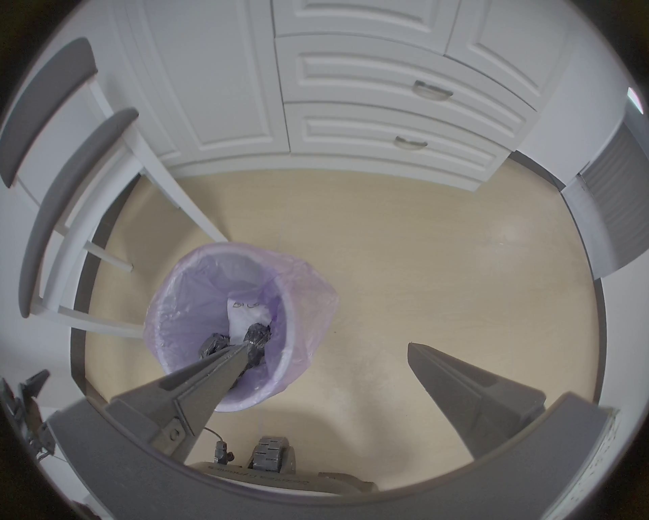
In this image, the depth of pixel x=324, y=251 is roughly 50.3 cm.
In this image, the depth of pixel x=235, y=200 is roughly 57.7 cm.
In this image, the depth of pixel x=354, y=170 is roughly 62.2 cm.
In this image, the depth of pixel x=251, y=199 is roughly 57.7 cm.
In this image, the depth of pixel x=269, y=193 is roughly 58.7 cm.
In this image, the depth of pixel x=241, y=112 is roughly 39.9 cm.
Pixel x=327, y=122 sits 43.9 cm from the camera.
